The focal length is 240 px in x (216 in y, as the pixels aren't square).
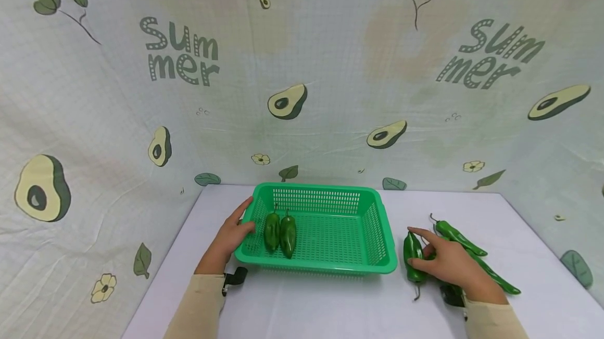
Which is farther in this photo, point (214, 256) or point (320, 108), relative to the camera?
point (320, 108)

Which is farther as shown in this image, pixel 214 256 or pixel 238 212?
pixel 238 212

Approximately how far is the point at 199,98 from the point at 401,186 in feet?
2.21

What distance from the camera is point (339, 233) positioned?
2.181 ft

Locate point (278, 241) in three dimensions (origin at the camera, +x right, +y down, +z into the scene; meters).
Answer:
(-0.062, 0.211, 0.627)

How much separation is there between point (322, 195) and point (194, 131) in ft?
1.34

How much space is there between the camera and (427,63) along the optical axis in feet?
1.62

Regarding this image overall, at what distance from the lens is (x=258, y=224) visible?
0.64 meters

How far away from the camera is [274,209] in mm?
723

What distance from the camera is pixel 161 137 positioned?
57.4cm

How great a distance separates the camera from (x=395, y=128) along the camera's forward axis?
0.61 meters

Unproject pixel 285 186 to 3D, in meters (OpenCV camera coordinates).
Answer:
(-0.048, 0.054, 0.676)

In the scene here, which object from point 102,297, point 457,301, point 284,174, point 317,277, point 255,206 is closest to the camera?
point 102,297

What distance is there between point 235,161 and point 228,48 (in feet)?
1.19

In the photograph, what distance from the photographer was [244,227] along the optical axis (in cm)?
53.3

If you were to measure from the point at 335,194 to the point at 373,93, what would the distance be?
31.0 centimetres

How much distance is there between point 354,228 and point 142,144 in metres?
0.58

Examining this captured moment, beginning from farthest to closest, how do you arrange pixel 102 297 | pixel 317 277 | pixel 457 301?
pixel 317 277 → pixel 457 301 → pixel 102 297

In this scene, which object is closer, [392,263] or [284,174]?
[392,263]

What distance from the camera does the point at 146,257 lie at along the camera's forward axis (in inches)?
20.94

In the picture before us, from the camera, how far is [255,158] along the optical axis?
0.72 m

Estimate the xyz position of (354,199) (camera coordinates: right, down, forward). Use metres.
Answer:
(0.150, 0.097, 0.687)

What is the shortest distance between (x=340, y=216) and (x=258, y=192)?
0.25 metres
